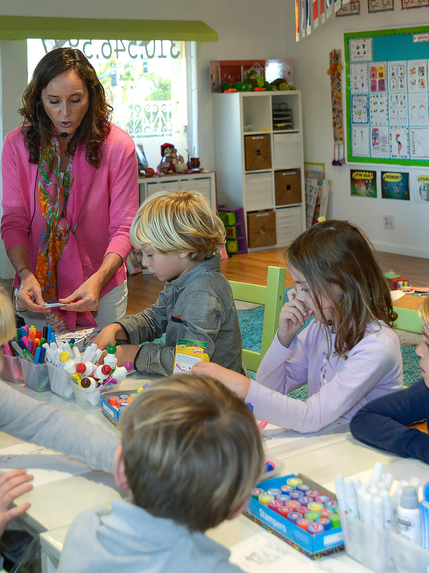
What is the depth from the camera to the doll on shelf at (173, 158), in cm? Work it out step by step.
Edge pixels: (169, 143), (169, 173)
True size across the view ≈ 25.5 cm
Apparent size = 173 − 143 = 30 px
Focal length ≈ 800 px
Depth = focal length × true size / apparent size = 800 × 25.5 / 30 = 680.0 cm
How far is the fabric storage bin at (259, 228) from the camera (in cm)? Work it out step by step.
Edge pixels: (261, 211), (261, 246)
True size across the view ≈ 32.3 cm
Apparent size = 246 − 211 = 35 px
Depth = focal length × true size / apparent size = 800 × 32.3 / 35 = 738.3 cm
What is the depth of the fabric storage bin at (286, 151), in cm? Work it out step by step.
Edge pixels: (287, 133), (287, 168)
True size across the view ≈ 32.4 cm
Apparent size = 168 − 133 = 35 px
Depth = focal length × true size / apparent size = 800 × 32.4 / 35 = 740.6 cm
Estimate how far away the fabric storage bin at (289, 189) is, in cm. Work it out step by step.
Edge pixels: (288, 169), (288, 204)
True size across the view ≈ 31.8 cm
Apparent size = 204 − 169 = 35 px
Depth = focal length × true size / apparent size = 800 × 31.8 / 35 = 726.9 cm
